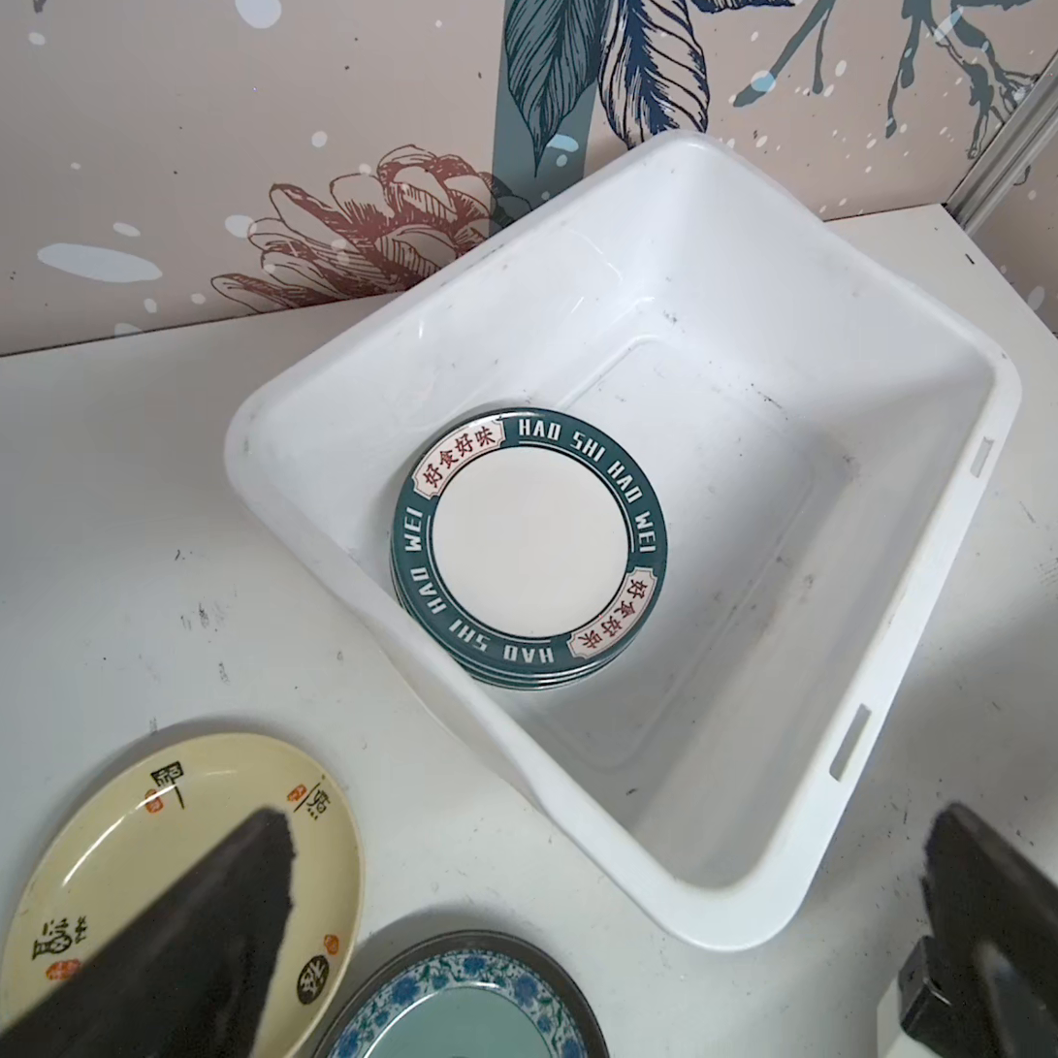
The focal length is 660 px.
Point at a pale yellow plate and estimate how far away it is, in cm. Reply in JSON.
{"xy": [187, 793], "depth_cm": 34.5}
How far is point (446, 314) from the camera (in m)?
0.383
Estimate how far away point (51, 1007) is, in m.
0.062
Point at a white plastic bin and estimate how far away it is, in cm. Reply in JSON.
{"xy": [672, 308], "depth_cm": 60.7}
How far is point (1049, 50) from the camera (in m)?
0.708
